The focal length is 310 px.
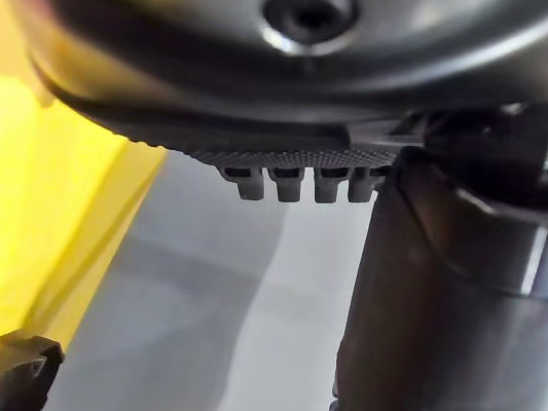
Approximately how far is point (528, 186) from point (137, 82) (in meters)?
0.063

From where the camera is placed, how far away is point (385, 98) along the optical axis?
4.5cm

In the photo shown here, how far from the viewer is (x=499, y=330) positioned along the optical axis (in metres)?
0.042

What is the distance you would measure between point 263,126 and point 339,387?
6.4 cm

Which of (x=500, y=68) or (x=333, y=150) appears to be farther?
(x=333, y=150)

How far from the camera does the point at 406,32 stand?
0.129ft

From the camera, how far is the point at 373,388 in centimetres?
5.8

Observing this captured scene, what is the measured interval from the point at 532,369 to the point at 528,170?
3.2cm

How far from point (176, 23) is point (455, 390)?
68 mm

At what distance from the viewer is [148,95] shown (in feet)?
0.165

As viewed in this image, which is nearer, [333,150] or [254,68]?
[254,68]

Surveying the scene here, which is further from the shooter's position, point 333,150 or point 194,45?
point 333,150

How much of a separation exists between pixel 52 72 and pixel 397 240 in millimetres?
63

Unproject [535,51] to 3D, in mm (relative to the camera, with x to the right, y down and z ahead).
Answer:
(35, -20, 38)

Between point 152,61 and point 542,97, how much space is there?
5.8 centimetres

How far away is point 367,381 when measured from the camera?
6.0 cm

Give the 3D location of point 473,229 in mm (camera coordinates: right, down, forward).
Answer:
(30, 4, 43)

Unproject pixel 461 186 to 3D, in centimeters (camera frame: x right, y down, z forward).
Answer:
(2.9, -0.3, 4.5)

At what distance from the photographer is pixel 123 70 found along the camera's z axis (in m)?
0.047

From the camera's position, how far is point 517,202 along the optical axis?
46 mm

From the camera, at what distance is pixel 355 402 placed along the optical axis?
0.210ft
